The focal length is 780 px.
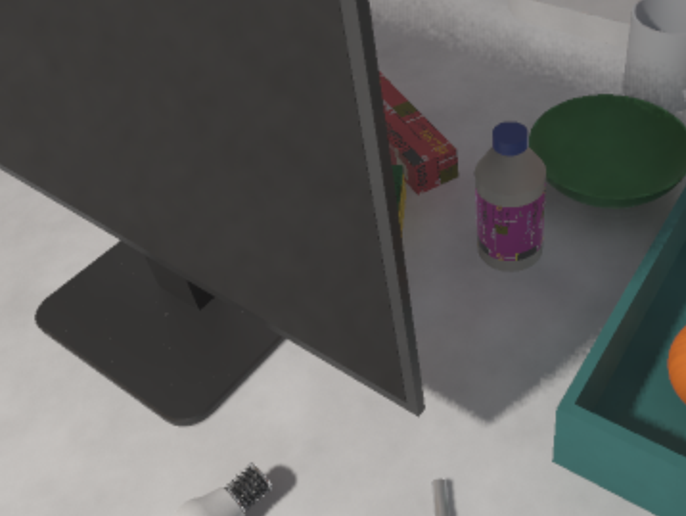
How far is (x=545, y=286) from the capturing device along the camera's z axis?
27.41 inches

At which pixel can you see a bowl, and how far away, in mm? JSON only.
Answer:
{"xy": [612, 150], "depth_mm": 798}

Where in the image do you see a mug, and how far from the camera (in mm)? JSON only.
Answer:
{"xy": [669, 56], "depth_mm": 782}

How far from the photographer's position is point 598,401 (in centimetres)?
60.7

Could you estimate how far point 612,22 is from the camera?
0.91m

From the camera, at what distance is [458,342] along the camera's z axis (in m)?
0.67

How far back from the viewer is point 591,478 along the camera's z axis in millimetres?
565
